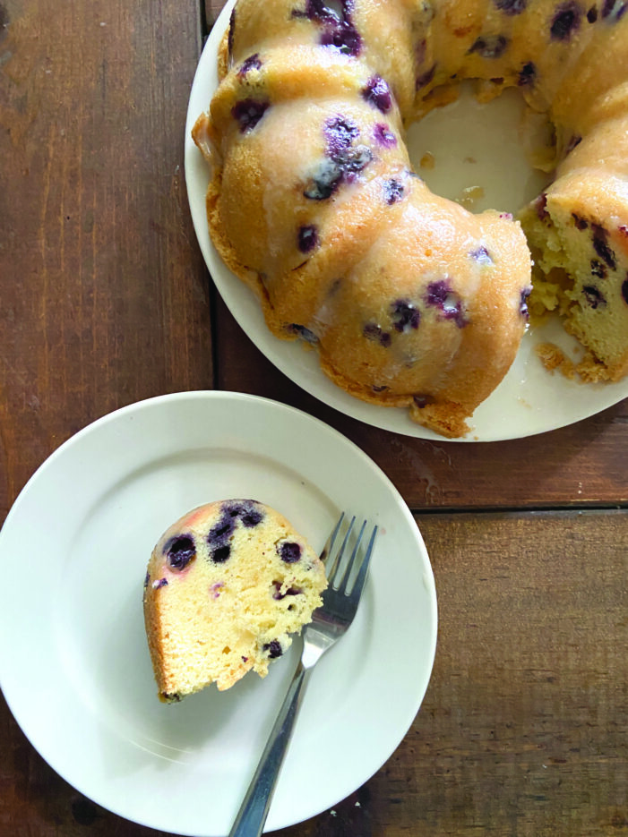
Figure out the length of the fork tine at pixel (364, 566). Answer in millimetres. 36
How wide is the blueberry pound cake at pixel (226, 594) where the fingers would close on it? Answer in millimetres. 74
Width across the fork tine at pixel (364, 566), please. Answer in millimetres. 3
